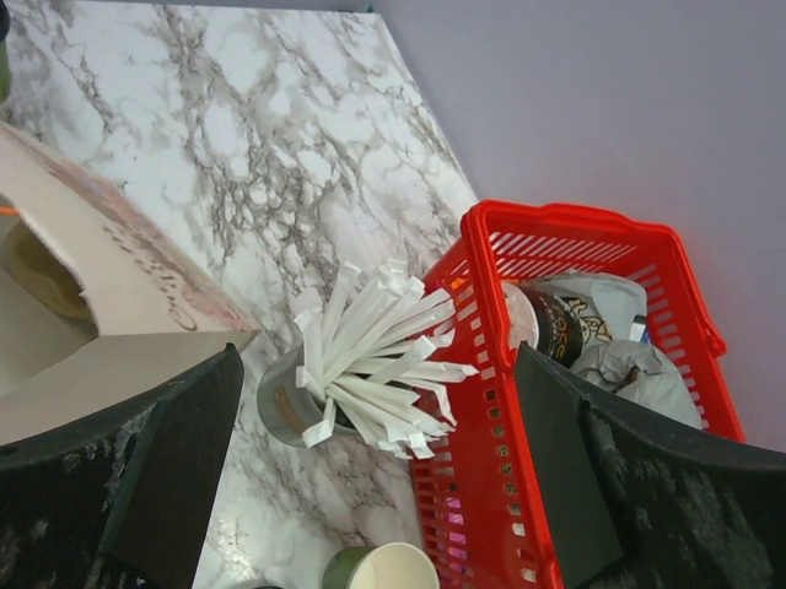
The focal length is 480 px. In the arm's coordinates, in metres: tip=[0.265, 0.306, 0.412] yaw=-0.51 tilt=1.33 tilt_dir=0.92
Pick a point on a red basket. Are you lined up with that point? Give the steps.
Red basket: at (486, 536)
Spot straight below the gripper: (196, 465)
Error right in the image ≈ 0.234 m
Error up in the image ≈ -0.064 m
Image right, in the arm's axes = (cos(yaw), sin(yaw)) = (cos(-0.51), sin(-0.51)) = (0.873, -0.488)
Image up, in the arm's axes = (-sin(yaw), cos(yaw)) = (0.488, 0.873)
Move = error right × image right + error up × image up = 0.234 × (0.873, -0.488) + (-0.064) × (0.488, 0.873) = (0.173, -0.170) m
Target = tip + move = (0.265, 0.306) + (0.173, -0.170) = (0.438, 0.136) m
Distance to move = √(0.173² + (-0.170)²) = 0.243 m
Lined up (within 0.02 m)? 0.243 ≥ 0.02, so no
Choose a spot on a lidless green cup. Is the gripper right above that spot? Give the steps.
Lidless green cup: at (397, 565)
Spot straight below the gripper: (196, 465)
Error right in the image ≈ 0.171 m
Error up in the image ≈ -0.087 m
Image right, in the arm's axes = (cos(yaw), sin(yaw)) = (cos(-0.51), sin(-0.51)) = (0.873, -0.488)
Image up, in the arm's axes = (-sin(yaw), cos(yaw)) = (0.488, 0.873)
Move = error right × image right + error up × image up = 0.171 × (0.873, -0.488) + (-0.087) × (0.488, 0.873) = (0.107, -0.159) m
Target = tip + move = (0.265, 0.306) + (0.107, -0.159) = (0.372, 0.147) m
Distance to move = √(0.107² + (-0.159)²) = 0.192 m
Lined up (within 0.02 m)? 0.192 ≥ 0.02, so no
